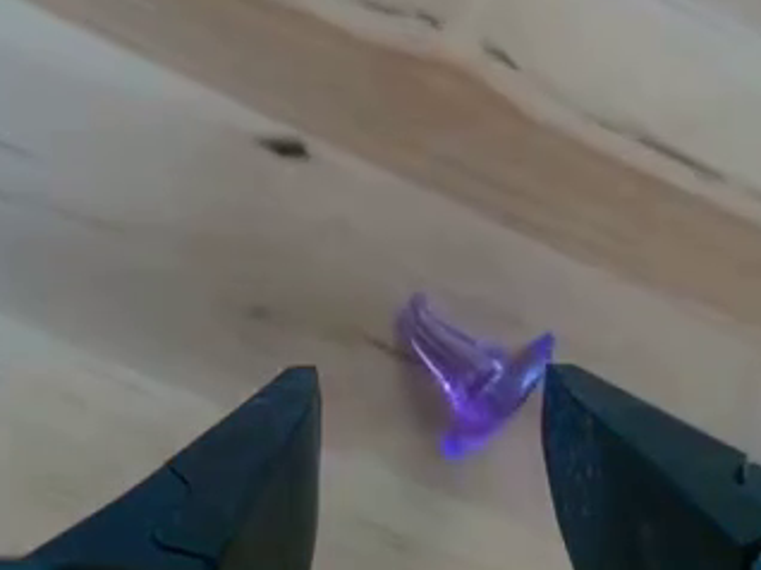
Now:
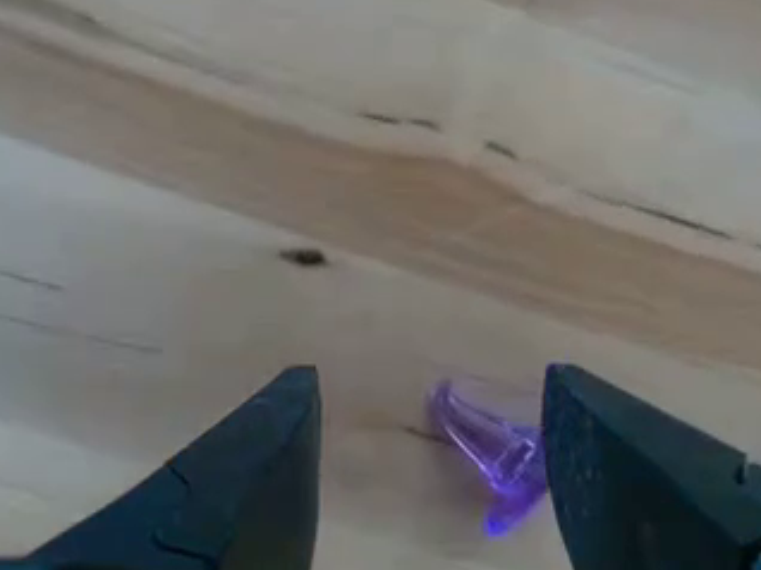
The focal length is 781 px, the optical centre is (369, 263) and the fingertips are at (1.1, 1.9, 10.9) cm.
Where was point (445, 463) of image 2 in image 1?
[411, 380]
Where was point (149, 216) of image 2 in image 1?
[130, 87]
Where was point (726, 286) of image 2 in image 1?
[715, 229]
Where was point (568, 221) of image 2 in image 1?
[563, 142]
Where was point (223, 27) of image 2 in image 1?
out of view
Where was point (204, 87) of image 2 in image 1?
out of view
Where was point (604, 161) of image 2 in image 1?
[608, 84]
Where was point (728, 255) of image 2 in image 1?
[721, 197]
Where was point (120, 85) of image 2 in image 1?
out of view
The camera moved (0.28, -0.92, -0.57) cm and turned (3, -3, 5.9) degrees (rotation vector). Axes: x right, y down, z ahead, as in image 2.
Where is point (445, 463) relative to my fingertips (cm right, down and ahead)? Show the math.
Same point in image 1: (411, 380)
Lens distortion: small
With the camera's turn undone = (411, 380) rotated by (-3, 3, -5.9) degrees = (467, 416)
Parallax in y = 416 - 463 = -47 px
Pixels from centre = 416 - 263 = 153 px
Depth = (focal length * move down - pixels from centre * move ahead) / parallax = (781 * (-0.92) - 153 * (-0.57)) / (-47) = (-718.52 - (-87.21)) / (-47) = -631.31 / (-47) = 13.4 cm
Right of the camera = (x - centre x) * depth / focal length = (445 - 369) * 13.4 / 781 = 1.3 cm
Down from the camera = (y - centre y) * depth / focal length = (463 - 263) * 13.4 / 781 = 3.4 cm
Offset = (right, down, depth) - fingertips = (1.3, 3.4, 13.4) - (1.1, 1.9, 10.9) = (0.2, 1.5, 2.5) cm
Is that point where the fingertips would close? no
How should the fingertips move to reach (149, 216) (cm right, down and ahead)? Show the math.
Same point in image 1: (130, 87)
Lens distortion: small
With the camera's turn undone = (130, 87) rotated by (-3, 3, -5.9) degrees = (162, 154)
Parallax in y = 154 - 216 = -62 px
Pixels from centre = 154 - 263 = -109 px
Depth = (focal length * move down - pixels from centre * move ahead) / parallax = (781 * (-0.92) - (-109) * (-0.57)) / (-62) = (-718.52 - 62.13) / (-62) = -780.65 / (-62) = 12.6 cm
Right of the camera = (x - centre x) * depth / focal length = (149 - 369) * 12.6 / 781 = -3.5 cm
Down from the camera = (y - centre y) * depth / focal length = (216 - 263) * 12.6 / 781 = -0.8 cm
Offset = (right, down, depth) - fingertips = (-3.5, -0.8, 12.6) - (1.1, 1.9, 10.9) = (-4.6, -2.7, 1.7) cm
Is that point where the fingertips would close? no
